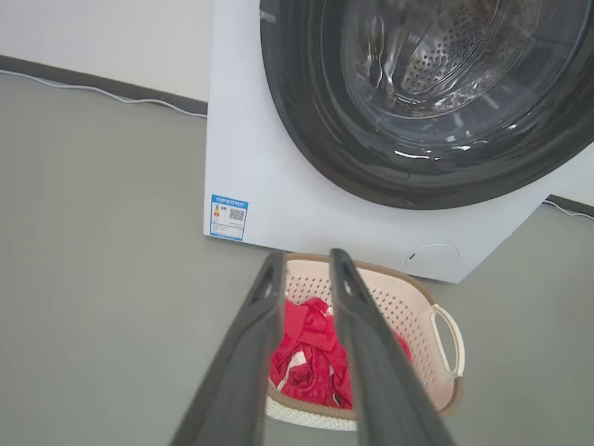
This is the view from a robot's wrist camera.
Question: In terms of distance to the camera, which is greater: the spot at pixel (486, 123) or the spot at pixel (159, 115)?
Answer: spot at pixel (159, 115)

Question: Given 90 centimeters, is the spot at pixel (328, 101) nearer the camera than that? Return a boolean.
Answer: true

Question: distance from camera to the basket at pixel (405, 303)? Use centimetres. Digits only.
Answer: 55.5

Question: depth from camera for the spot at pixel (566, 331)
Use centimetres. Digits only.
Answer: 73.4

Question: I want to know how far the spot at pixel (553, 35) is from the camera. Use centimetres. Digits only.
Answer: 36.5

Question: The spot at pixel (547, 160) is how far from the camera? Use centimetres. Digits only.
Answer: 44.8

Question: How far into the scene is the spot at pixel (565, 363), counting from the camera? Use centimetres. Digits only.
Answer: 66.9

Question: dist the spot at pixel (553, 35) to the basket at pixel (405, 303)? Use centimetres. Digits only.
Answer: 46.5

